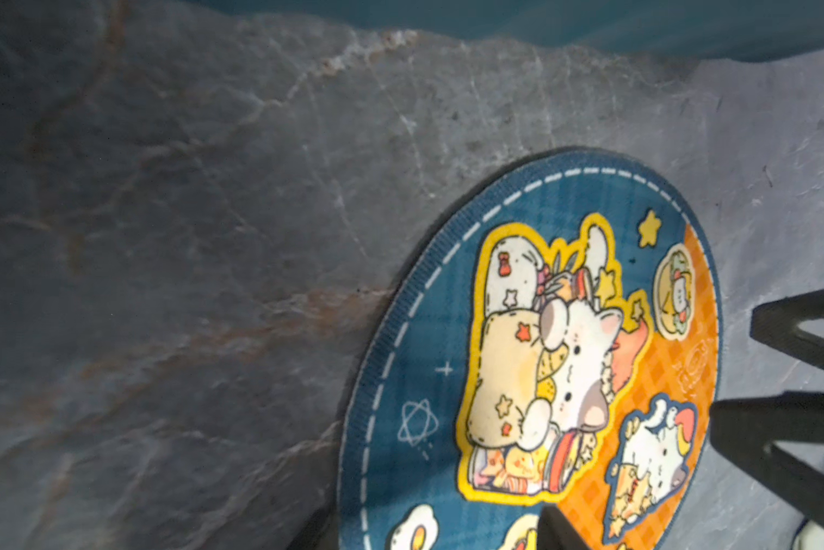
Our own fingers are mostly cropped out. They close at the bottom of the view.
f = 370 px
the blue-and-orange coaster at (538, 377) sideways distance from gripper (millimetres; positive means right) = +36
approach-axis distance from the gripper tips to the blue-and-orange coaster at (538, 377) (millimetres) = 35
